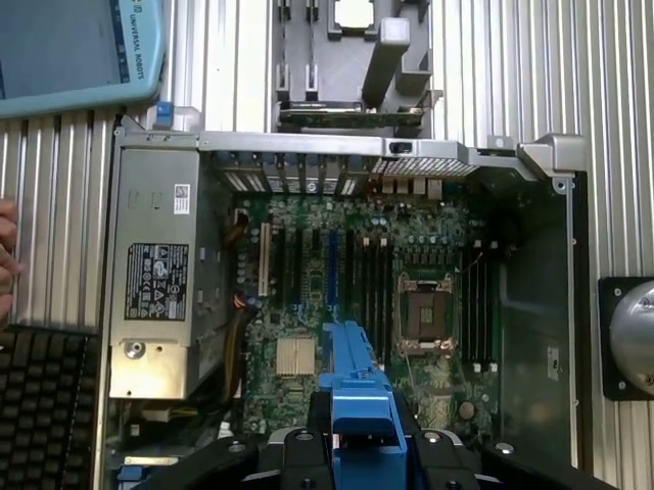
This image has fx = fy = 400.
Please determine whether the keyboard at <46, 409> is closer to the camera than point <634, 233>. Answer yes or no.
yes

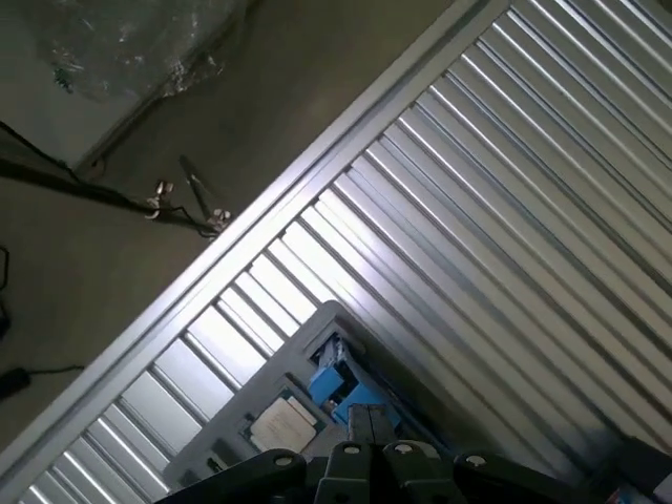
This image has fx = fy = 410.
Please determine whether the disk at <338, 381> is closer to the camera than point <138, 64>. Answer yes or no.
yes

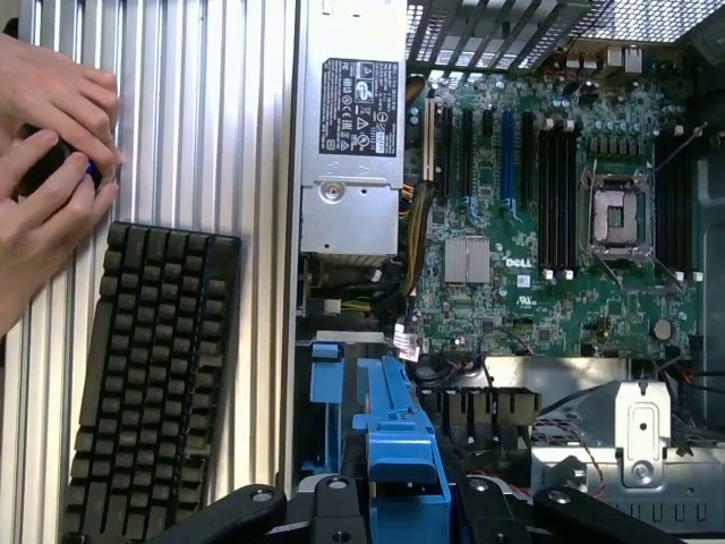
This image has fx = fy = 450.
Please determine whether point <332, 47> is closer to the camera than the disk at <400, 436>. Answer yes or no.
no

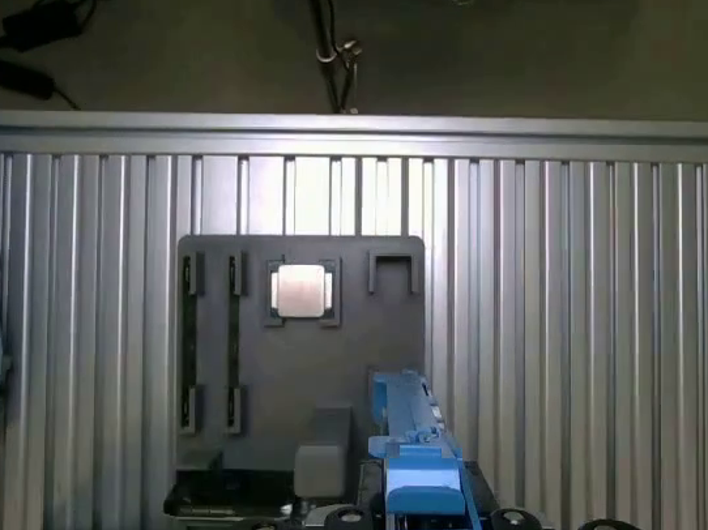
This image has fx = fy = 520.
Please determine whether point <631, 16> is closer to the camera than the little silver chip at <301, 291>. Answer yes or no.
no

